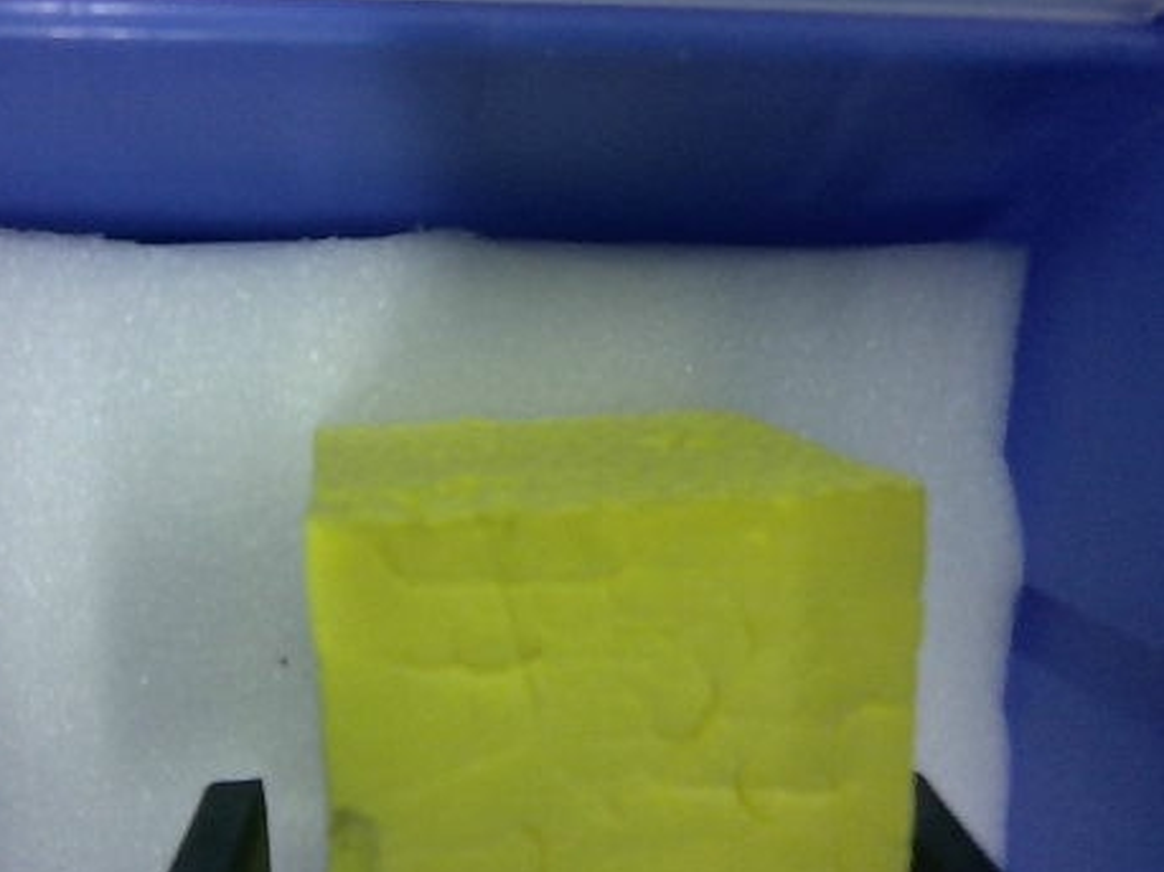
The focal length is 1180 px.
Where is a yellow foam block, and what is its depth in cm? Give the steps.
Position in the image: (621, 641)
Opposite edges: (324, 711), (911, 711)
Span in pixels = 911 - 324 = 587 px
Actual span: about 6.1 cm
Distance from the camera = focal length * actual span / span in pixels = 1180 * 6.1 / 587 = 12.3 cm
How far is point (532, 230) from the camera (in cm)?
17.9
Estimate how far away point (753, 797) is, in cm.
12.1
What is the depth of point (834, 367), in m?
0.181
